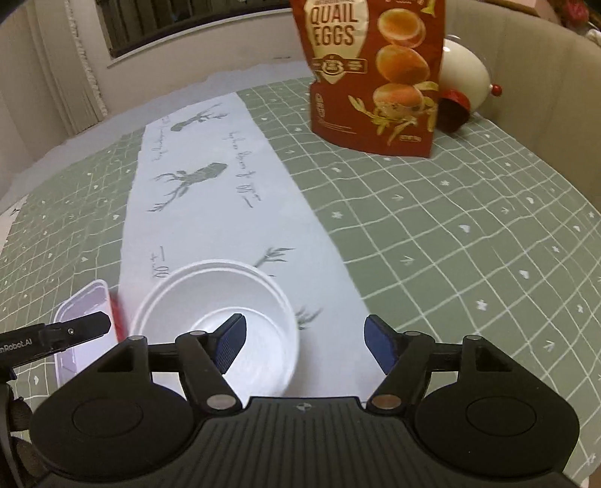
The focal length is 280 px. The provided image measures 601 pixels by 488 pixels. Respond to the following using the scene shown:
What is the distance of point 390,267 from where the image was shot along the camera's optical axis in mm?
305

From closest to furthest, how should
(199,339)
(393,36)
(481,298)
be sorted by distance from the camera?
(199,339) < (481,298) < (393,36)

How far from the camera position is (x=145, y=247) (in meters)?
0.364

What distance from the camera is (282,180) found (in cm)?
41.7

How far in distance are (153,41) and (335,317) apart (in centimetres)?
201.8

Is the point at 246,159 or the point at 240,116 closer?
the point at 246,159

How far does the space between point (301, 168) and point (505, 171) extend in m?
0.379

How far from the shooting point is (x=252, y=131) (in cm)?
53.8

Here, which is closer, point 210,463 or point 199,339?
point 210,463

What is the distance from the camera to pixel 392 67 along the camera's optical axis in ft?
1.152

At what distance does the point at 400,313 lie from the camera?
0.269m

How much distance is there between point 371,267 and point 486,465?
0.276 meters

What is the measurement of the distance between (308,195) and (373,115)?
183 millimetres

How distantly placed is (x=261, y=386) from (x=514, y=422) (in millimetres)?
220

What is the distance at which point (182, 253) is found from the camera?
34.9 cm

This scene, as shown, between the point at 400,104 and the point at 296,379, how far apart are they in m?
0.420

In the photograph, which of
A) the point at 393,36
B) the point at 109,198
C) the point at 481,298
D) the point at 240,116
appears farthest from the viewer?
the point at 240,116

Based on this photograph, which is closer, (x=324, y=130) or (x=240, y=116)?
(x=324, y=130)

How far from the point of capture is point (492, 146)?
0.456m

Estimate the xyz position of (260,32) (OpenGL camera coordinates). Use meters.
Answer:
(-0.295, 1.493, -1.418)

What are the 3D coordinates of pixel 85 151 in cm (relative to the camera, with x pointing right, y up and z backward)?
(-72.8, 35.1, -67.4)

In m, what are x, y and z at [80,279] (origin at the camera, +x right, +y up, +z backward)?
(-0.345, -0.034, -0.330)

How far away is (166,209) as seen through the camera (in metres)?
0.409
